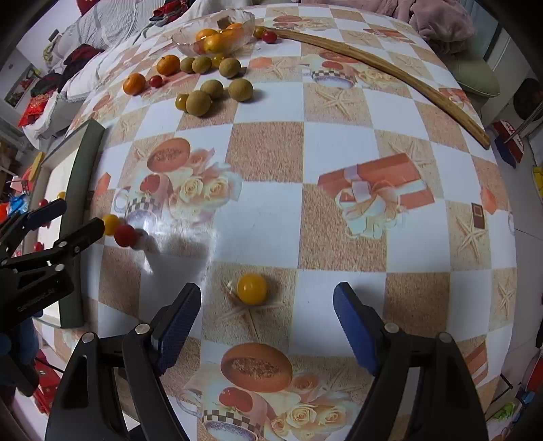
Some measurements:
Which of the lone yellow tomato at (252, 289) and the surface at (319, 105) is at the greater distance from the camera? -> surface at (319, 105)
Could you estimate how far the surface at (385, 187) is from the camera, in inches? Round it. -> 6
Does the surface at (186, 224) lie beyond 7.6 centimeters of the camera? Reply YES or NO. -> YES
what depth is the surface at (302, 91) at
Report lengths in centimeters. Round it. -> 18
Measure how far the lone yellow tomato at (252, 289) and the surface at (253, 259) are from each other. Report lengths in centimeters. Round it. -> 3
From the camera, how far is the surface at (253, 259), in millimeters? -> 147
